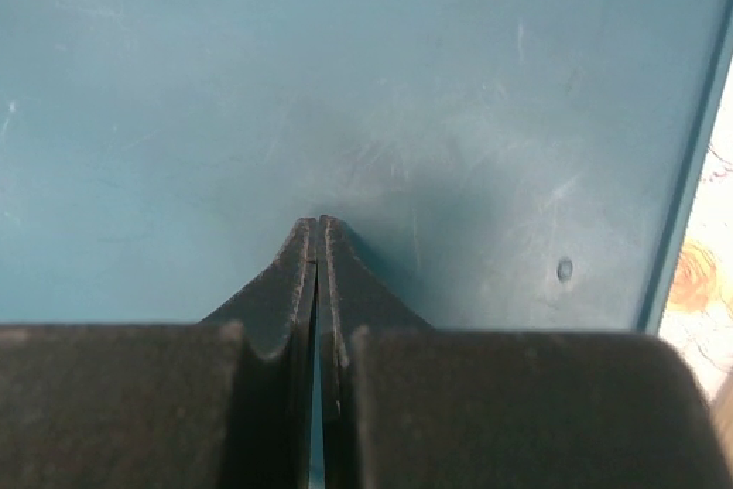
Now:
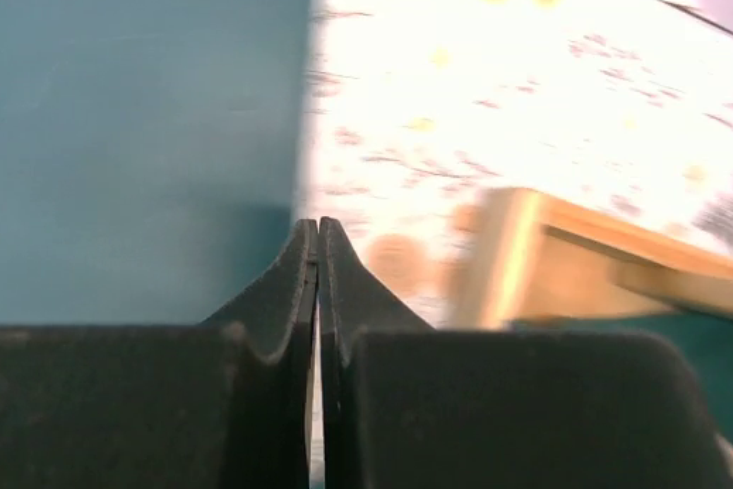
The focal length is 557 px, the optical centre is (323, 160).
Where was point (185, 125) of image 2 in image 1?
out of view
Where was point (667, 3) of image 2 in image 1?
out of view
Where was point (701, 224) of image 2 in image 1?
out of view
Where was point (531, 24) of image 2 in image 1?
out of view
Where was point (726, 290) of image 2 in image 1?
out of view
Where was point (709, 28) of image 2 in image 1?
out of view
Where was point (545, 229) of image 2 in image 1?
out of view
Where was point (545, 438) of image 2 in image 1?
on the gripper
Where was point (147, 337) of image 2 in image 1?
on the gripper
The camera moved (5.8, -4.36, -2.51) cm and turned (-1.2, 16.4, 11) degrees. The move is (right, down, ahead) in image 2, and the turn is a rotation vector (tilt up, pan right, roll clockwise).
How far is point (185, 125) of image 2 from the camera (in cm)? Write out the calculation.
In image 1: out of view, so can't triangulate
Depth by eye ~ 18.4 cm
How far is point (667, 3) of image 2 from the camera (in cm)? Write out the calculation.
In image 1: out of view, so can't triangulate
Depth by eye ~ 38.8 cm
